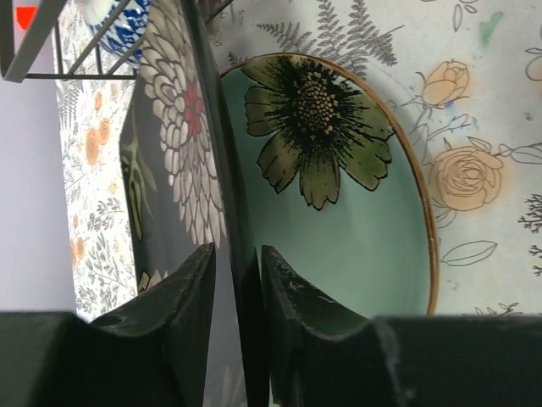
For horizontal centring in the image, the dish rack at pixel 14,61 has to move to the right.
From the camera's view, relative to the green plate at pixel 336,192, the dish rack at pixel 14,61 is on the left.
Toward the dish rack at pixel 14,61, the green plate at pixel 336,192 must move in the image in this vertical direction: up.
